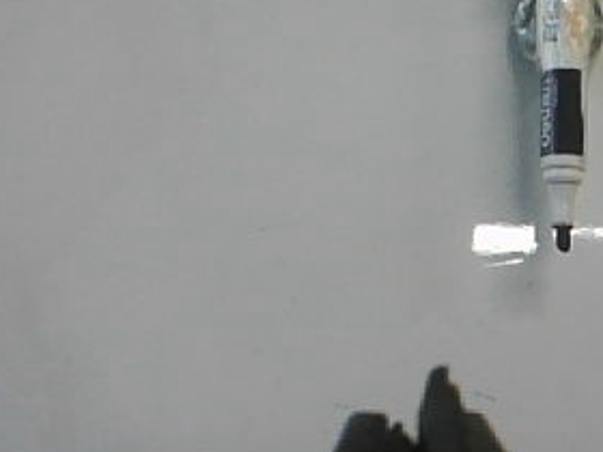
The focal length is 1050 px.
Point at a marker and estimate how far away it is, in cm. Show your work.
Pixel: (561, 26)
Endpoints: (520, 43), (599, 43)
Size in pixels = 599 - 520 = 79 px
True size: about 2.7 cm
Distance from the camera = focal length * true size / size in pixels = 1050 * 2.7 / 79 = 35.9 cm
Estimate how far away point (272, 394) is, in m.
0.356
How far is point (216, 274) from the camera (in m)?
0.358
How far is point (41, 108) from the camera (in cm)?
36.1
